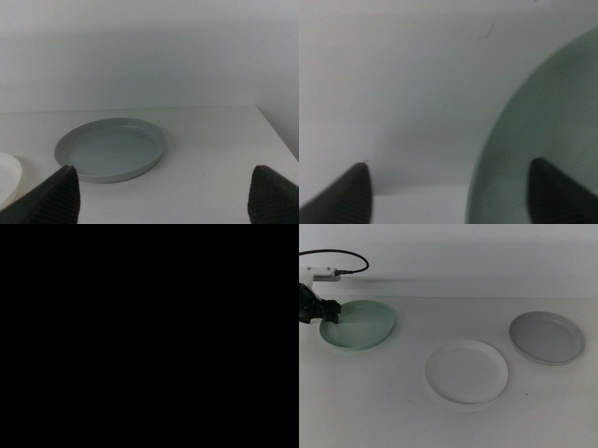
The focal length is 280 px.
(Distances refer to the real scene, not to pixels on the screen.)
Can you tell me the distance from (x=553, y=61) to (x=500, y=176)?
6.6cm

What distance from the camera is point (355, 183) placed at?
0.100m

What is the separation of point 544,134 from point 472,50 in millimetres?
58

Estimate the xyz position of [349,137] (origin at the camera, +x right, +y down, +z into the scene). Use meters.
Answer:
(-0.051, 0.013, 0.145)

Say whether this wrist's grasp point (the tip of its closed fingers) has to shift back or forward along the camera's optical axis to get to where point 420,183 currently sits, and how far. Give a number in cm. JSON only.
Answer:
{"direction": "forward", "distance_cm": 2.3}

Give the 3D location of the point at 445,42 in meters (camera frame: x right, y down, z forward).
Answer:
(-0.002, -0.038, 0.154)

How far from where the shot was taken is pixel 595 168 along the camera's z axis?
0.143 m

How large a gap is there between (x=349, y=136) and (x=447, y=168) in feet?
0.175

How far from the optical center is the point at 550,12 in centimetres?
15.7

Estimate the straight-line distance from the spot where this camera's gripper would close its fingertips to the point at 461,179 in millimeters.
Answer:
24

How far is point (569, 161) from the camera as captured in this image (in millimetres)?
143

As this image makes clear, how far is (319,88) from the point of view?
0.149m

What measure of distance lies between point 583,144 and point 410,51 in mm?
102

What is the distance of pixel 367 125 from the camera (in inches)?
5.77

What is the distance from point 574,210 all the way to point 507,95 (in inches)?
2.94

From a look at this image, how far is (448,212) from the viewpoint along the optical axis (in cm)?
14.0

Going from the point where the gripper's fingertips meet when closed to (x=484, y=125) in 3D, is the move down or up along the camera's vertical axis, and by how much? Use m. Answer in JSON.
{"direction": "up", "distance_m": 0.024}

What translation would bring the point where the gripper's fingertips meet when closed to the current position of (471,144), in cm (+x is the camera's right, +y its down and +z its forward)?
(1.1, -1.4, 2.6)

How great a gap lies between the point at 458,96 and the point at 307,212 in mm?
91

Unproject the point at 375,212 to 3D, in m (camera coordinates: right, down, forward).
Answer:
(-0.036, 0.050, 0.140)

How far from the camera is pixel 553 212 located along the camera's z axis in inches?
3.83

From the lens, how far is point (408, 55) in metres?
0.153
